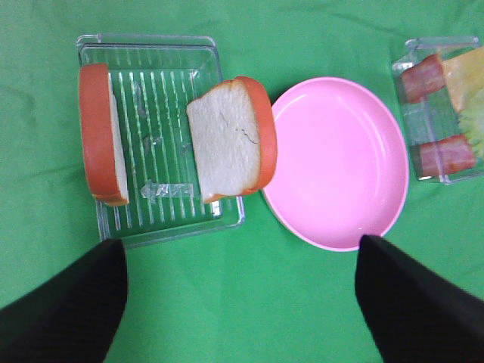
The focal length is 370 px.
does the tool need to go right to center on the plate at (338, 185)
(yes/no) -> yes
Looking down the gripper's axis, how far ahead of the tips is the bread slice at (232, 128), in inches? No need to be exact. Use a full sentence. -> Only counting the approach direction, the bread slice at (232, 128) is forward of the fingertip plane by 8 in.
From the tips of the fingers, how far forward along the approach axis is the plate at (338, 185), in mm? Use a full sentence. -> The along-axis distance from the fingertips to the plate at (338, 185) works out to 324 mm.
